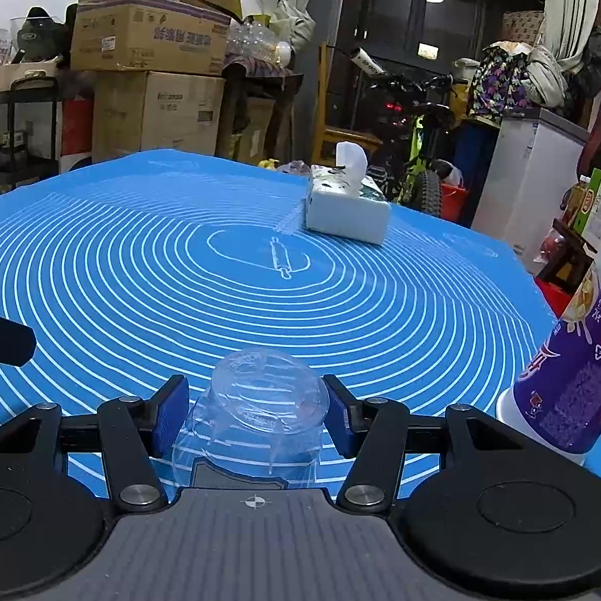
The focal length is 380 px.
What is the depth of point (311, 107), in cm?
203.2
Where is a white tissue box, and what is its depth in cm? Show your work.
Location: (339, 213)
Endpoints: (307, 195), (390, 213)
Size in the image = √((390 - 307)² + (213 - 195)²) = 85 px
Physical size ≈ 9.2 cm
Distance = focal length · physical size / size in the image = 380 · 9.2 / 85 = 41.1 cm
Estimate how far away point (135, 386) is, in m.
0.18
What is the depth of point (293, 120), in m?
1.99
